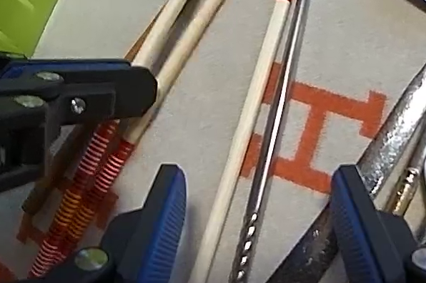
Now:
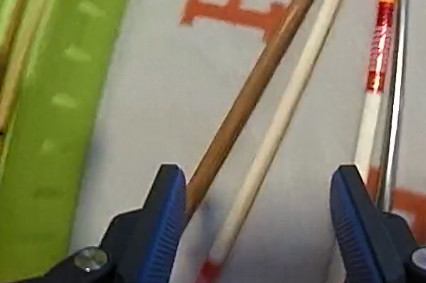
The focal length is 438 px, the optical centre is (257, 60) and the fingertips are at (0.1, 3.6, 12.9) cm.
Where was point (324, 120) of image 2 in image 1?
[237, 23]
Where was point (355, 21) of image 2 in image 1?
out of view
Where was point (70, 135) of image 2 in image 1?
[20, 30]
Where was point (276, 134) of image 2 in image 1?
[195, 34]
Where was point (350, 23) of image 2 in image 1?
out of view
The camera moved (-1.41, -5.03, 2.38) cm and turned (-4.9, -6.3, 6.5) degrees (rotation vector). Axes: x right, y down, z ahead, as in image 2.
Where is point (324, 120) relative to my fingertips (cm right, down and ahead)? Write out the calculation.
Match in image 1: (237, 23)
Lens distortion: small
With the camera's turn undone = (237, 23) rotated by (4.9, 6.3, -6.5) degrees = (279, -15)
Parallax in y = -15 − 120 = -135 px
Pixels from centre = -15 − 60 = -75 px
Depth = (focal length × move down − pixels from centre × move ahead) / parallax = (438 × (-5.03) − (-75) × 2.38) / (-135) = (-2203.14 − (-178.5)) / (-135) = -2024.64 / (-135) = 15.0 cm
Right of the camera = (x − centre x) × depth / focal length = (324 − 257) × 15.0 / 438 = 2.3 cm
Down from the camera = (y − centre y) × depth / focal length = (120 − 60) × 15.0 / 438 = 2.1 cm
Offset = (right, down, depth) − fingertips = (2.3, 2.1, 15.0) − (0.1, 3.6, 12.9) = (2.2, -1.5, 2.1) cm
Would closing now pinch that exact spot? no
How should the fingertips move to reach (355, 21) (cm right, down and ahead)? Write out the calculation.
Match in image 1: out of view, so can't triangulate
Depth ≈ 15.5 cm
Right of the camera = (x − centre x) × depth / focal length = (355 − 257) × 15.5 / 438 = 3.5 cm
Down from the camera = (y − centre y) × depth / focal length = (21 − 60) × 15.5 / 438 = -1.4 cm
Offset = (right, down, depth) − fingertips = (3.5, -1.4, 15.5) − (0.1, 3.6, 12.9) = (3.4, -5.0, 2.6) cm
Would closing now pinch that exact spot? no
